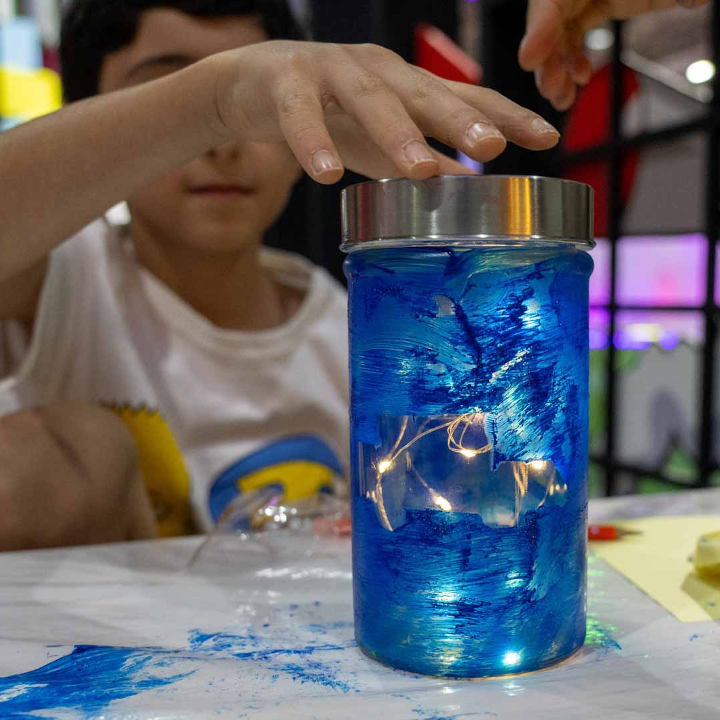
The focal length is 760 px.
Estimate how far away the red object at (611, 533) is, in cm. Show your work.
Edge pixels: (587, 533), (641, 533)
True span ≈ 5.1 cm
Apparent span = 641 - 587 = 54 px
Depth = focal length · true span / apparent span = 760 · 5.1 / 54 = 71.8 cm
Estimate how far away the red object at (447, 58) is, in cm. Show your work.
Edge pixels: (414, 41), (481, 73)
True span ≈ 24.8 cm
Apparent span = √((481 - 414)² + (73 - 41)²) = 74 px
Depth = focal length · true span / apparent span = 760 · 24.8 / 74 = 254.7 cm
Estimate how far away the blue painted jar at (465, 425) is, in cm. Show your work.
Edge pixels: (465, 175), (465, 677)
True span ≈ 26.8 cm
Apparent span = 677 - 175 = 502 px
Depth = focal length · true span / apparent span = 760 · 26.8 / 502 = 40.6 cm
